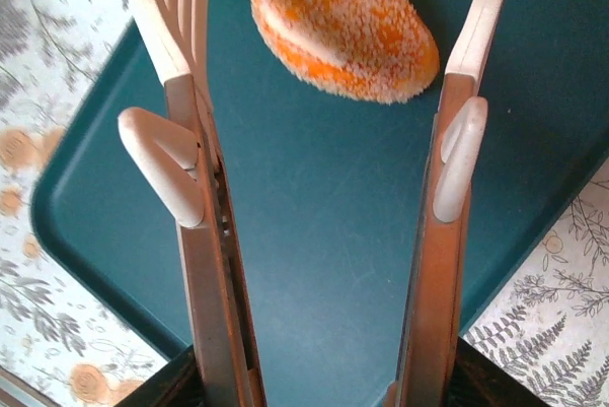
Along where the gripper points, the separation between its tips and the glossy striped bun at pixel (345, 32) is thirteen centimetres.
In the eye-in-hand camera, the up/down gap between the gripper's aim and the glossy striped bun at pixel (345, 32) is seven centimetres up.
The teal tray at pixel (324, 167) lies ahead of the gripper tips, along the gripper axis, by fifteen centimetres.
